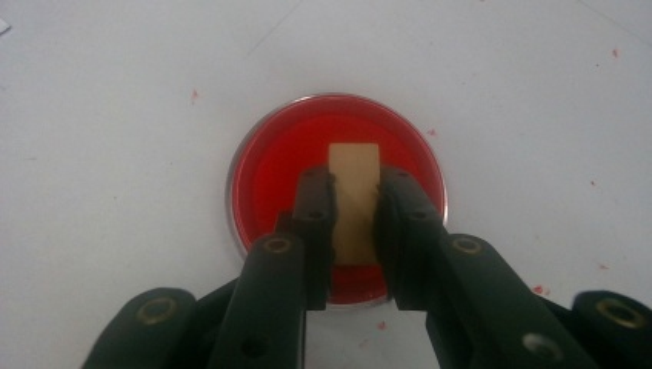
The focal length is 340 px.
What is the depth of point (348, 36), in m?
0.152
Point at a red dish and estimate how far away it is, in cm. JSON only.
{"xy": [320, 120], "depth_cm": 12.6}
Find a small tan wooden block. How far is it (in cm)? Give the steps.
Pixel: (354, 157)
Endpoints: (354, 143), (354, 263)
Size in the image = 263 − 143 = 120 px
Actual size ≈ 3.4 cm
Distance from the camera = focal length × actual size / size in the image = 340 × 3.4 / 120 = 9.6 cm
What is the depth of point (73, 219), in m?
0.121
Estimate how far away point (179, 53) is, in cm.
14.2
